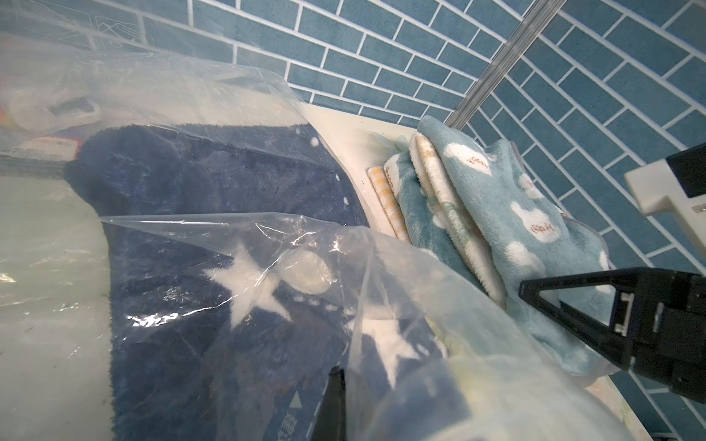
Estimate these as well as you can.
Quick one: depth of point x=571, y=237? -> 0.302 m
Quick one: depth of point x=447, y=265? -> 0.295 m
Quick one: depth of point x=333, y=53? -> 0.446 m
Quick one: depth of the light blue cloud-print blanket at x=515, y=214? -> 0.287 m
